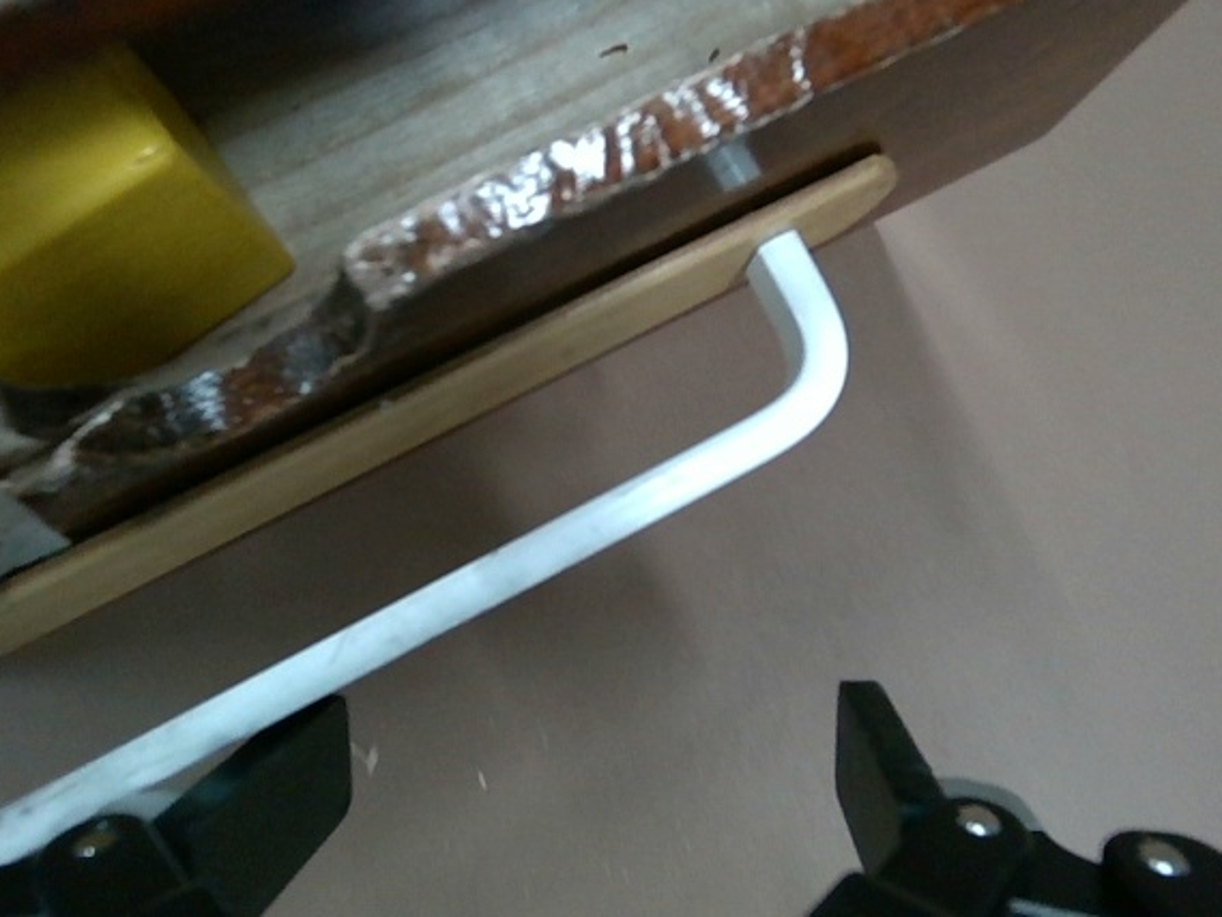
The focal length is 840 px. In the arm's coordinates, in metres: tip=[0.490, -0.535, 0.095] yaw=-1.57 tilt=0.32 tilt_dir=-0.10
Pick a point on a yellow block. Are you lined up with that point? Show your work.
Yellow block: at (106, 239)
Where the gripper would land: (603, 679)
Gap right in the image: about -0.070 m
Gap up in the image: about 0.077 m
Image right, in the arm's axes = (cos(yaw), sin(yaw)) = (cos(-1.57), sin(-1.57)) = (0.001, -1.000)
Image up, in the arm's axes = (-sin(yaw), cos(yaw)) = (1.000, 0.001)
Move = gap right * image right + gap up * image up = -0.070 * (0.001, -1.000) + 0.077 * (1.000, 0.001) = (0.077, 0.070) m
Target = tip + move = (0.490, -0.535) + (0.077, 0.070) = (0.567, -0.465) m
Length of the move = sqrt(0.077^2 + 0.070^2) = 0.104 m
Lined up (within 0.02 m)? 0.104 >= 0.02, so no
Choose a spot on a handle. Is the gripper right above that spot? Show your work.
Handle: at (793, 293)
Where the gripper would land: (603, 679)
Gap right in the image: about 0.035 m
Gap up in the image: about 0.074 m
Image right, in the arm's axes = (cos(yaw), sin(yaw)) = (cos(-1.57), sin(-1.57)) = (0.001, -1.000)
Image up, in the arm's axes = (-sin(yaw), cos(yaw)) = (1.000, 0.001)
Move = gap right * image right + gap up * image up = 0.035 * (0.001, -1.000) + 0.074 * (1.000, 0.001) = (0.074, -0.035) m
Target = tip + move = (0.490, -0.535) + (0.074, -0.035) = (0.564, -0.570) m
Length of the move = sqrt(0.074^2 + (-0.035)^2) = 0.082 m
Lined up (within 0.02 m)? 0.082 >= 0.02, so no
